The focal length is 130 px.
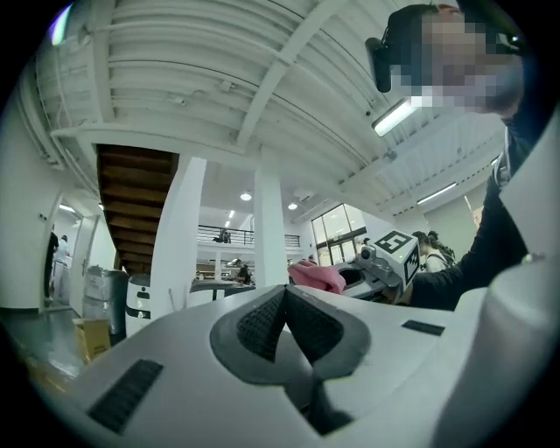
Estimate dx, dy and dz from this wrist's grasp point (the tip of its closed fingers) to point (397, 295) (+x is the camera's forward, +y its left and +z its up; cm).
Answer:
(4.5, -17.6, -6.8)

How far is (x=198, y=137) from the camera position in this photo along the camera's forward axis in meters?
1.101

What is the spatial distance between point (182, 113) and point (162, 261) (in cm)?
147.5

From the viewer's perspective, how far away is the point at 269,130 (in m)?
1.376

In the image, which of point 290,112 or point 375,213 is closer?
point 290,112

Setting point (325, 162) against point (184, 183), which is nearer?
point (184, 183)

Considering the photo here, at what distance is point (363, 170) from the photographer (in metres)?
1.935

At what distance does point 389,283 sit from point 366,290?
0.139 ft

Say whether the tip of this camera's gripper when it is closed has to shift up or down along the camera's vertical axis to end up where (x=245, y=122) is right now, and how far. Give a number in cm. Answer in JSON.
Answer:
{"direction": "up", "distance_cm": 101.5}

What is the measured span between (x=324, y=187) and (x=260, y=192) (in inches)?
46.93

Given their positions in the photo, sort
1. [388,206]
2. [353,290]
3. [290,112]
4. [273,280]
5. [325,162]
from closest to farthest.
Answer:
[353,290]
[273,280]
[290,112]
[325,162]
[388,206]

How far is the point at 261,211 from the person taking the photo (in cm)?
121.4

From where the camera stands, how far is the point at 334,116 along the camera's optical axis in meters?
1.209

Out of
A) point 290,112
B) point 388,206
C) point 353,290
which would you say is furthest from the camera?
point 388,206

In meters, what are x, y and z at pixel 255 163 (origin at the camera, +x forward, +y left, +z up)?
(1.488, 0.331, 0.677)

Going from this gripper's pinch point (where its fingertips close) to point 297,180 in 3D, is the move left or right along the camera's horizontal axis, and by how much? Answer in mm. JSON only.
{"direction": "right", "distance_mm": 210}

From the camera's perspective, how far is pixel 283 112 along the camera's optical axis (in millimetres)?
1179

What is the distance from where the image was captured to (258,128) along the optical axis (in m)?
1.331

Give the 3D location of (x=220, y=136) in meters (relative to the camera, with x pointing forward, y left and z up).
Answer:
(1.249, 0.686, 0.921)

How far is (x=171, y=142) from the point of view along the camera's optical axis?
1016 mm

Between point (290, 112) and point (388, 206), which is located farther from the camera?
point (388, 206)

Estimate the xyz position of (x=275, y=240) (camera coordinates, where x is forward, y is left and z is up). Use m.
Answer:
(1.153, 0.068, -0.179)

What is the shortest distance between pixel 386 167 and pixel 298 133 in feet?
4.695

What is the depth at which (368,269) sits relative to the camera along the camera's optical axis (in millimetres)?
189

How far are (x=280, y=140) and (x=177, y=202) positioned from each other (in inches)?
53.50

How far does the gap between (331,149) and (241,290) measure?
2.065 m

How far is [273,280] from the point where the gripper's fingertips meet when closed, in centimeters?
99.2
